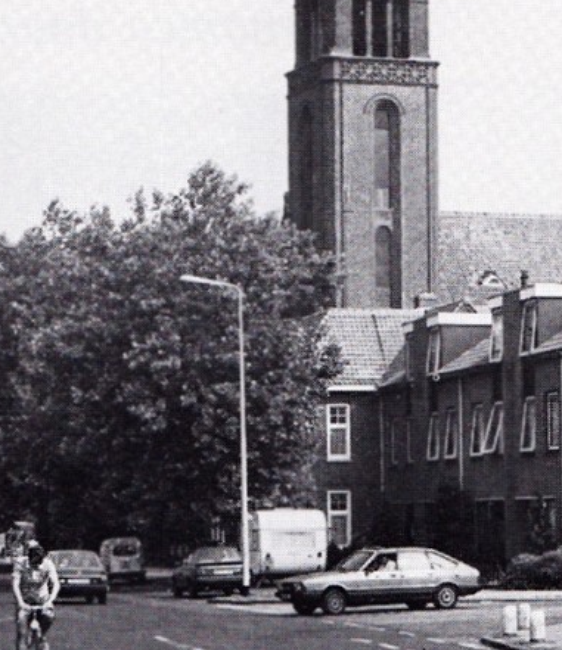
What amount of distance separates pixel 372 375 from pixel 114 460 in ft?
54.4

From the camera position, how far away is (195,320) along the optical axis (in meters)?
61.8

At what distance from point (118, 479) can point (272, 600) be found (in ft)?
31.9

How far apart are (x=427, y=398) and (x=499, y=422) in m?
7.37

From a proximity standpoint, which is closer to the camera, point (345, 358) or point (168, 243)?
point (168, 243)

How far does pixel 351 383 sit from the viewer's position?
76.6m

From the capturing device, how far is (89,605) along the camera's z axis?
53.8m

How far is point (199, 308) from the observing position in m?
61.9

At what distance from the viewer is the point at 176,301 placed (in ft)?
203

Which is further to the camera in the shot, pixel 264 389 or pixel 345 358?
pixel 345 358

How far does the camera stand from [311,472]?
6815 cm

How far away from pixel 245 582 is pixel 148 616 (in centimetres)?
1049

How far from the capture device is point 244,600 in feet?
180

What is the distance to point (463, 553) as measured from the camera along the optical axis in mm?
64653

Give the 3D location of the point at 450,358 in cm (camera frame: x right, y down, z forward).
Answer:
(552, 110, 7039)

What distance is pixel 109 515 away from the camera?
2607 inches

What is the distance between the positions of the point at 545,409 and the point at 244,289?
957 cm

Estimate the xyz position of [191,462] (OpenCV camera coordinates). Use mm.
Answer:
(-2581, 3936, 62196)

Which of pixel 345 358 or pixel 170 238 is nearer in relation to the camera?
pixel 170 238

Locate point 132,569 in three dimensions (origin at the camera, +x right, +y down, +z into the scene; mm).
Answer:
(-4765, 7834, 69369)

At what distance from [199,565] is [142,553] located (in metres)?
14.2
